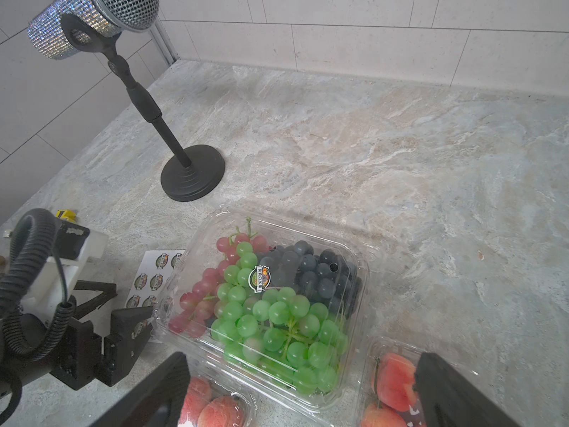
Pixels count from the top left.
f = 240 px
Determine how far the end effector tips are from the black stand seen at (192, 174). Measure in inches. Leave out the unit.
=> 15.5
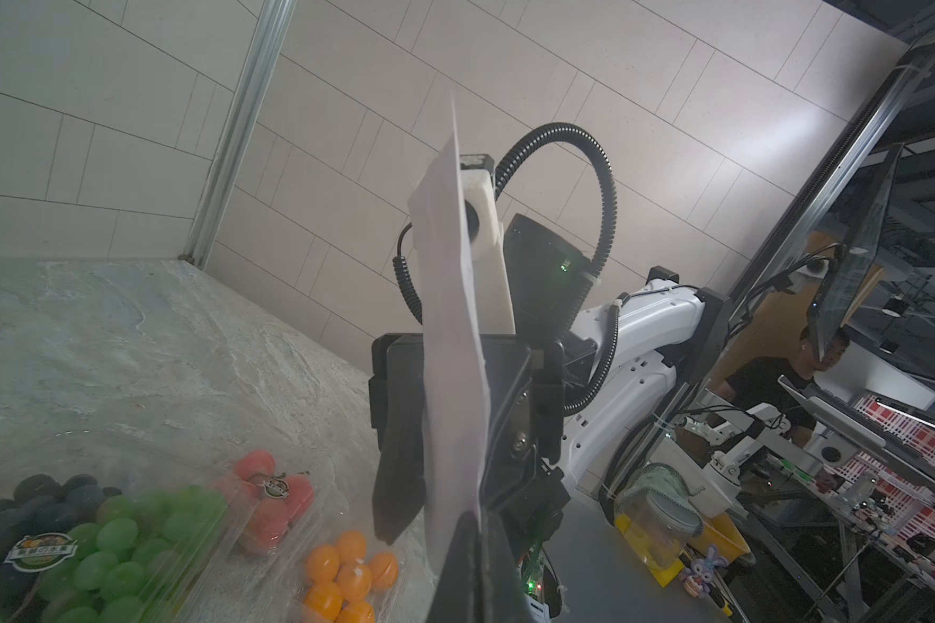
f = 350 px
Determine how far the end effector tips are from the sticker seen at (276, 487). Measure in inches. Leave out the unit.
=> 13.1
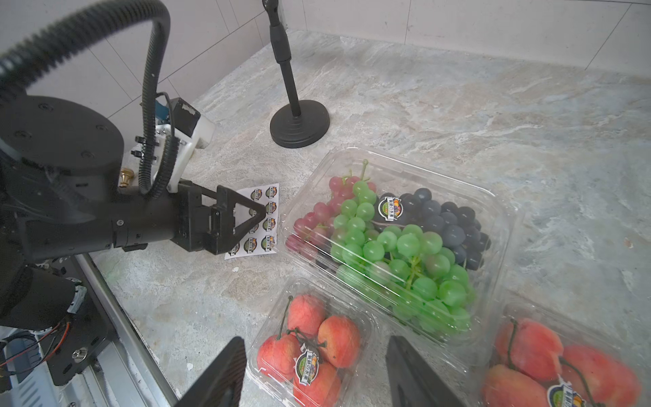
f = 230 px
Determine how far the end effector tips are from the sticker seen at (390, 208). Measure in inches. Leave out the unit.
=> 5.9
